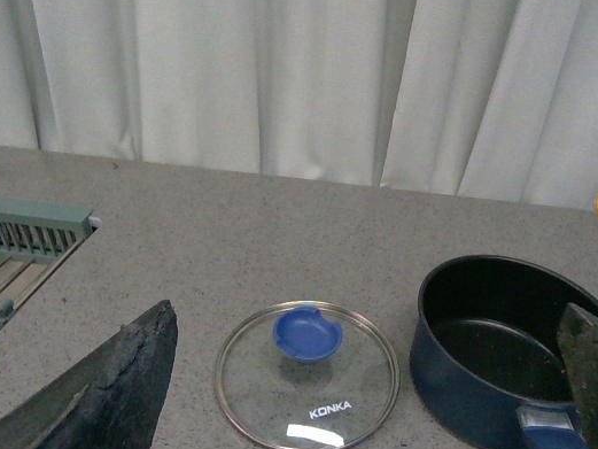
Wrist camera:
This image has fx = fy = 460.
Based on the hand-eye camera, up or down to aim at the dark navy round saucepan? down
Can you tell how far the dark navy round saucepan is from the camera? 0.44m
State whether the dark navy round saucepan appears left or right of the gripper. right
